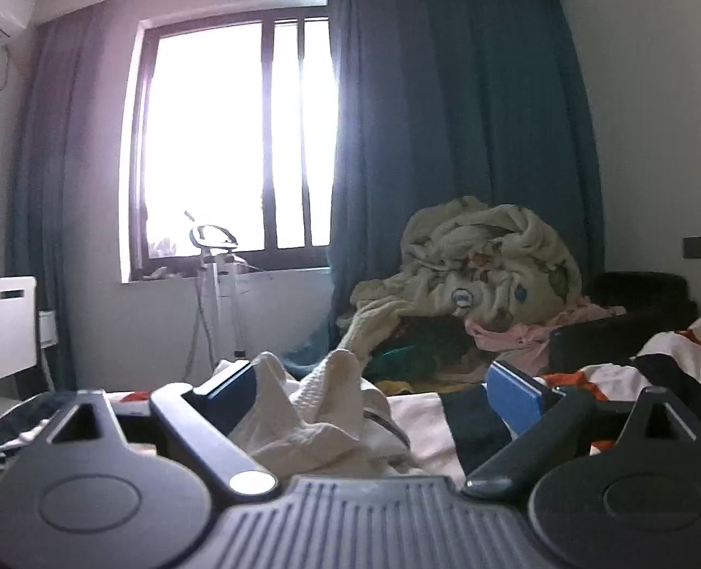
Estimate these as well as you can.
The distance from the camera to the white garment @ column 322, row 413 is 0.48 metres.
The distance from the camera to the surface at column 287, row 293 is 1.83 metres.
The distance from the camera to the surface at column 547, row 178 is 1.81 metres.
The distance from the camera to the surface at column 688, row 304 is 1.18 metres.
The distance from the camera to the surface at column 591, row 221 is 1.82 metres.
